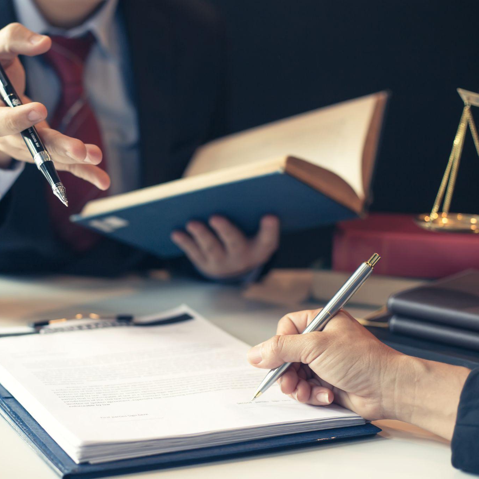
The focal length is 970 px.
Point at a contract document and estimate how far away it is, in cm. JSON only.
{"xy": [143, 386], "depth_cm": 69.5}
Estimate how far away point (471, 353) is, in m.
0.748
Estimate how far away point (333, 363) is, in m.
0.659
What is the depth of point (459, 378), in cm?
64.8
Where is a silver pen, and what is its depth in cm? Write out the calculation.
Pixel: (325, 314)
Edge pixels: (252, 399), (377, 254)
Span in pixels = √((377 − 252)² + (399 − 254)²) = 191 px
Actual span ≈ 13.3 cm
Depth = focal length × actual span / span in pixels = 970 × 13.3 / 191 = 67.5 cm
